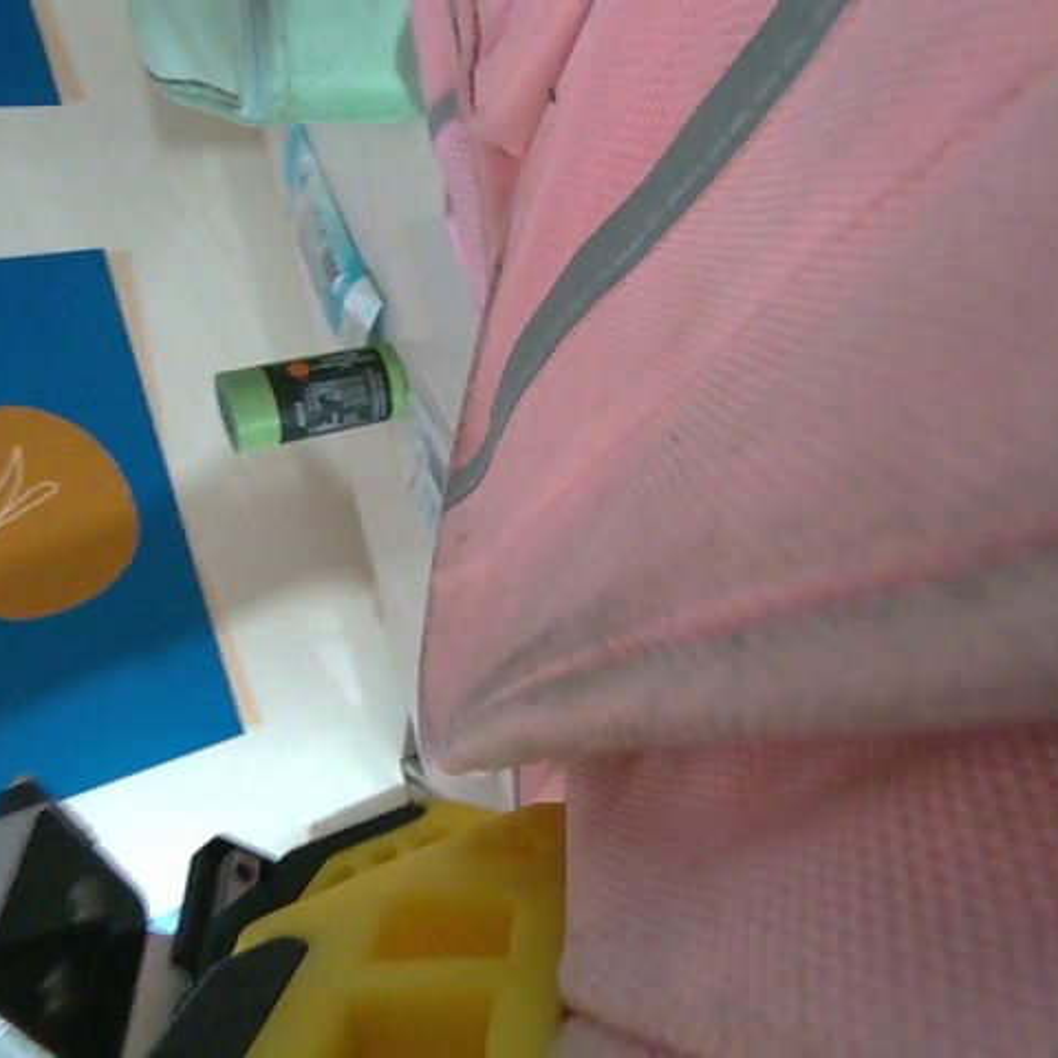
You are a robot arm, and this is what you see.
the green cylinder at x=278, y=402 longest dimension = 0.110 m.
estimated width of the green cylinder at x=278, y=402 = 0.047 m.
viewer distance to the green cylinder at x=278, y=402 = 0.512 m.
